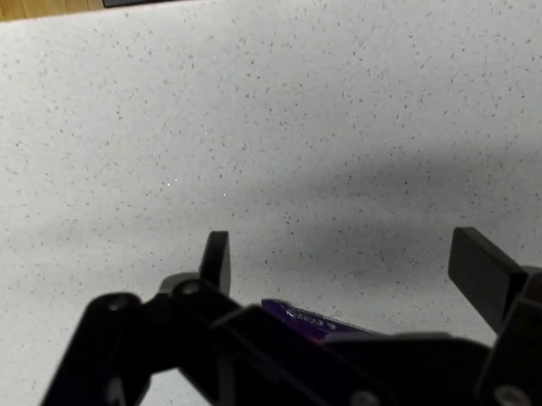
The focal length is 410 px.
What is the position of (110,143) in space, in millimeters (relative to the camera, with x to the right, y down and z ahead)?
(-128, -47, 325)

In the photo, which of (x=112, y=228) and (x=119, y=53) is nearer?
(x=119, y=53)

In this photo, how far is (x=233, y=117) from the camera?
320 millimetres

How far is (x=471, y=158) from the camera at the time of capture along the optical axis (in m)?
0.330

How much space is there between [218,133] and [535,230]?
0.274m

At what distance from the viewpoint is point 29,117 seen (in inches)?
12.55

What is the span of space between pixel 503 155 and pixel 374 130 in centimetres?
10.5

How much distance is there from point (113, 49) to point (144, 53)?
0.92 inches

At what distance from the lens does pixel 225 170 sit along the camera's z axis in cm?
33.2

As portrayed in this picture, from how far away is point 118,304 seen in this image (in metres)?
0.105

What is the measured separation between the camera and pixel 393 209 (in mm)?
342

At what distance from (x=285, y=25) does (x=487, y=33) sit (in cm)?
14.7

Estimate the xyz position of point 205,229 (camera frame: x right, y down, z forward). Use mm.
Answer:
(-56, 23, 347)

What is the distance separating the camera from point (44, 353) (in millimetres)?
383

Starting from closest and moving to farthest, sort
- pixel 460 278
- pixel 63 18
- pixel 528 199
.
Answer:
pixel 460 278 < pixel 63 18 < pixel 528 199

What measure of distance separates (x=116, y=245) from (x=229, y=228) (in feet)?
0.323

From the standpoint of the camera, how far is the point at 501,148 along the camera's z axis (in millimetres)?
328

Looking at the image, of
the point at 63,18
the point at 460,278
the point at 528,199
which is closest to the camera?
the point at 460,278

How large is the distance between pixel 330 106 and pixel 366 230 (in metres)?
0.107

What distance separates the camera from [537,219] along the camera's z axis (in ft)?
1.134

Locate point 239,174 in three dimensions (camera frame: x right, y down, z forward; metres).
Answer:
(-0.026, -0.023, 0.333)

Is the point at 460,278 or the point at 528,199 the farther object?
the point at 528,199
